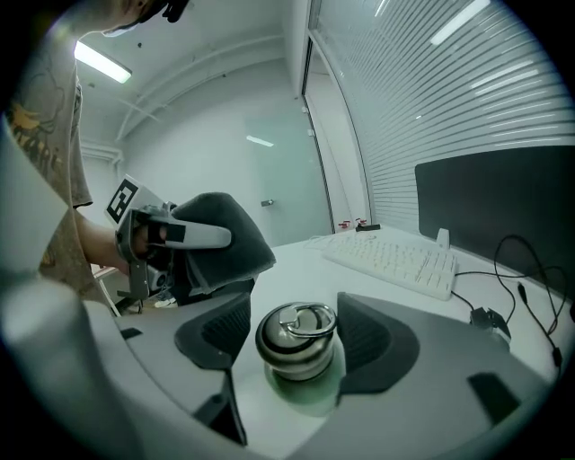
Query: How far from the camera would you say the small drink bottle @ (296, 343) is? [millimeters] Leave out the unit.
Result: 60
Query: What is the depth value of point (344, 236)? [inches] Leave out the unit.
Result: 23.9
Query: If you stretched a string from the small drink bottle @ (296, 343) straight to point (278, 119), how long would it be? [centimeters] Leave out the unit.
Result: 208.9
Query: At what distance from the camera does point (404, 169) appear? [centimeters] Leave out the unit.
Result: 41.6
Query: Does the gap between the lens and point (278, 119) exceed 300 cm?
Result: No.
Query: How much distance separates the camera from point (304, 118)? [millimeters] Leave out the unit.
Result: 1474
